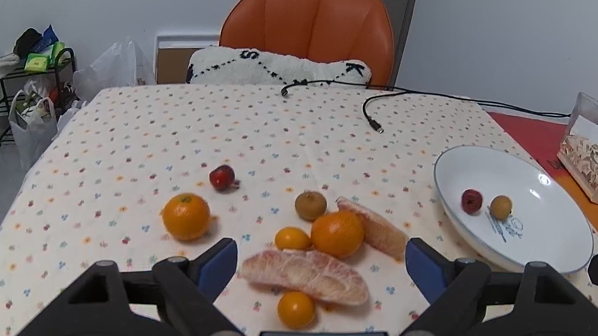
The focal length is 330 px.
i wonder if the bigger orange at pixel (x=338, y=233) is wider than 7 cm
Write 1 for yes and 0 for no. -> 0
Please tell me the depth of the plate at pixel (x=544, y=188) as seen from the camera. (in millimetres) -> I'd estimate 357 mm.
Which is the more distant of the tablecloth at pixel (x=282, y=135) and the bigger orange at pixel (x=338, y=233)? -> The tablecloth sits farther back.
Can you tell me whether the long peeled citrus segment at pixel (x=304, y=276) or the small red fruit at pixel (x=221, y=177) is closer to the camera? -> The long peeled citrus segment is the nearer one.
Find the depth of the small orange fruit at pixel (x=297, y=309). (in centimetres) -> Its depth is about 20.0 cm.
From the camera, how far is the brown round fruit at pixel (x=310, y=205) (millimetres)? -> About 286 mm from the camera.
